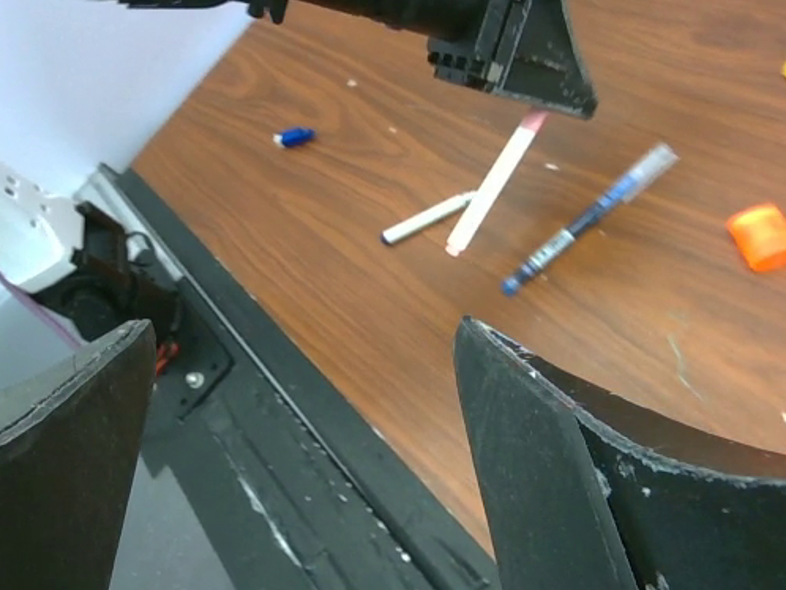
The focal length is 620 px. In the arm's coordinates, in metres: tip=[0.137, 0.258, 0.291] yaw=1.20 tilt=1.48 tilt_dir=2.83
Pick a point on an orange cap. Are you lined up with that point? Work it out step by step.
Orange cap: at (766, 240)
Spot straight below the gripper: (569, 522)
Gap right in the image: about 0.139 m
Gap up in the image: about 0.130 m
Image right, in the arm's axes = (cos(yaw), sin(yaw)) = (cos(1.20), sin(1.20)) = (0.362, 0.932)
Image up, in the arm's axes = (-sin(yaw), cos(yaw)) = (-0.932, 0.362)
Move = gap right * image right + gap up * image up = 0.139 * (0.362, 0.932) + 0.130 * (-0.932, 0.362) = (-0.071, 0.177) m
Target = tip + move = (0.137, 0.258) + (-0.071, 0.177) = (0.066, 0.435) m
Distance to move = sqrt((-0.071)^2 + 0.177^2) = 0.191 m
Lined up (within 0.02 m)? 0.191 >= 0.02, so no
